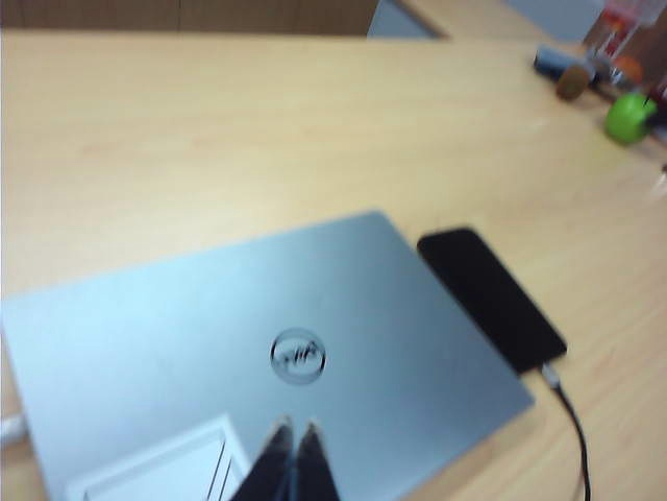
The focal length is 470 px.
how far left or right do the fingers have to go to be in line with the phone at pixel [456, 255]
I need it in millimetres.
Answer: right by 122 mm
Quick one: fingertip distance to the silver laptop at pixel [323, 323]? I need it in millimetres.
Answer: 269 mm
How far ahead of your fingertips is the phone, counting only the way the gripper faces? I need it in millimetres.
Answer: 353 mm
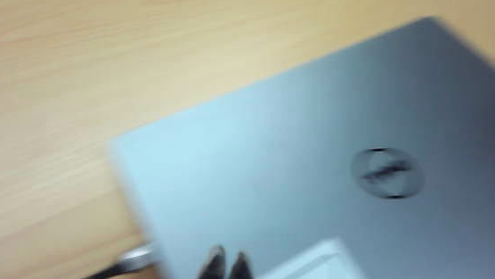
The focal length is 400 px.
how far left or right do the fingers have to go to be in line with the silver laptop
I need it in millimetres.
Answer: right by 98 mm
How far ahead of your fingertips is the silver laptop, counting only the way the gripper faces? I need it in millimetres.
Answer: 181 mm
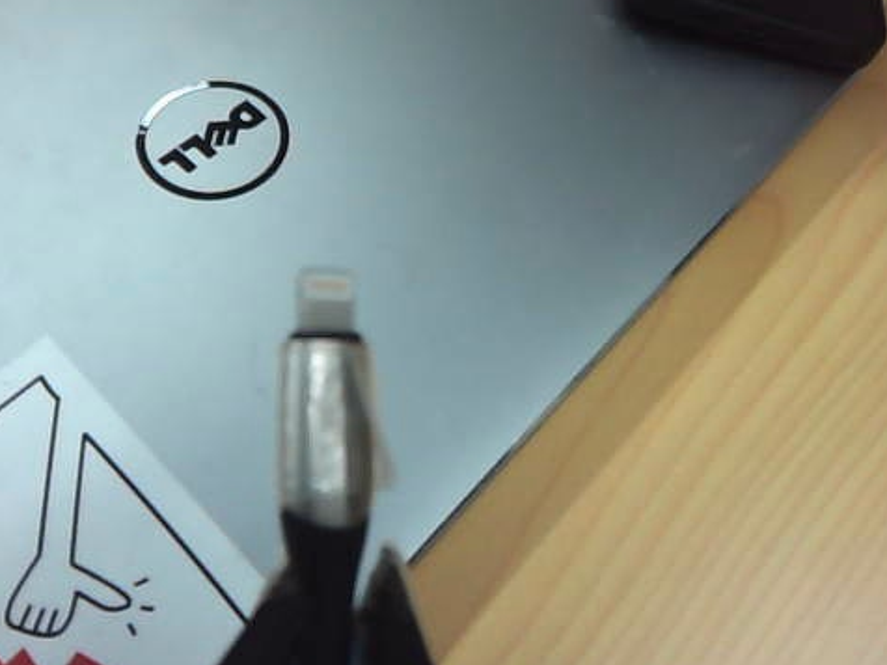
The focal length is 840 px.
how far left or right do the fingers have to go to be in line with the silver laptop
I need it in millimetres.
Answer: left by 25 mm
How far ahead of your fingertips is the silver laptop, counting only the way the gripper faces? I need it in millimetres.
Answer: 184 mm
